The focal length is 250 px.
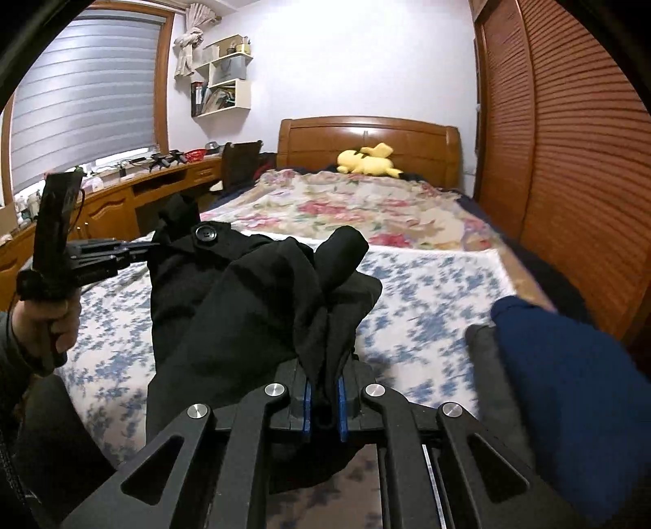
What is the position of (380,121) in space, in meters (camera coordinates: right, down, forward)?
(0.392, -1.076, 1.558)

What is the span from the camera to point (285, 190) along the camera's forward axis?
1405 mm

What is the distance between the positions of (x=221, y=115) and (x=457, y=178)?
1987 mm

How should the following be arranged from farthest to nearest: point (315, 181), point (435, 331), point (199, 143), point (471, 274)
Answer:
point (199, 143), point (315, 181), point (471, 274), point (435, 331)

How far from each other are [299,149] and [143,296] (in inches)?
65.19

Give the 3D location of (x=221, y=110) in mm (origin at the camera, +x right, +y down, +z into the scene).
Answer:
(-835, -1352, 1695)

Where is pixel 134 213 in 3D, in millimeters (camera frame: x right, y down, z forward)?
(-1068, -356, 1166)

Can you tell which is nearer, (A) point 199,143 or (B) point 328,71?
(B) point 328,71

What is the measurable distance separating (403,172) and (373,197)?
1.178ft

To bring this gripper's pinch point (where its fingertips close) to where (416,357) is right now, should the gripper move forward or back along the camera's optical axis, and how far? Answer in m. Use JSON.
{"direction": "forward", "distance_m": 0.193}

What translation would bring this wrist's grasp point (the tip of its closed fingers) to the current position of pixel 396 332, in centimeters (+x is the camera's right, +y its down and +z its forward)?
(10.6, 4.6, 24.5)

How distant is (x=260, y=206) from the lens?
108.7 cm

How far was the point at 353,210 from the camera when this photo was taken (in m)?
1.03

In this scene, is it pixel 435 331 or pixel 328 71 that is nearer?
pixel 435 331

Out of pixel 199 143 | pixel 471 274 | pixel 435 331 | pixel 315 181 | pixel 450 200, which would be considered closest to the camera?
pixel 435 331

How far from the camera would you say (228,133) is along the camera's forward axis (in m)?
1.97

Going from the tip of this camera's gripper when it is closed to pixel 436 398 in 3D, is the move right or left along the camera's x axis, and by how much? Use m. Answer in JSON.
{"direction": "right", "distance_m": 0.124}

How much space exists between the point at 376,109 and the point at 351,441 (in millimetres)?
1980

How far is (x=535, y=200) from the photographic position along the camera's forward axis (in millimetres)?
633

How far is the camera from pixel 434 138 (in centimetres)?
147.5

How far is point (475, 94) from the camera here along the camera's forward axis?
1.27 meters

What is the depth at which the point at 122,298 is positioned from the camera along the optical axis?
0.44 metres

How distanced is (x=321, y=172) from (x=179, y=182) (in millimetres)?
952

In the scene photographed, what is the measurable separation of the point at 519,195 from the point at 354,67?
1.50m

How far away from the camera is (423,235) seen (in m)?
0.72

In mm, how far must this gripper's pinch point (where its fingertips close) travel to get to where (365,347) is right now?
235

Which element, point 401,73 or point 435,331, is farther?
point 401,73
